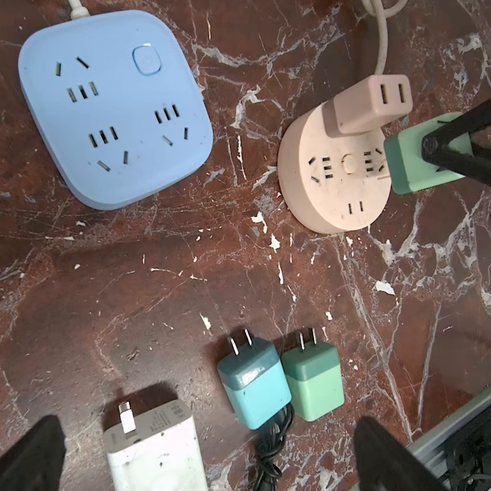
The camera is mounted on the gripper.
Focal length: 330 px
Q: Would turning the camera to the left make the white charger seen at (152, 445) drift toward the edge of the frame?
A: no
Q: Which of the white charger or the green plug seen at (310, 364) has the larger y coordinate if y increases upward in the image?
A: the green plug
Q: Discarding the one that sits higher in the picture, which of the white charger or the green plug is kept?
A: the white charger
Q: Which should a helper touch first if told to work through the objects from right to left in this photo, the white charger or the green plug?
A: the green plug
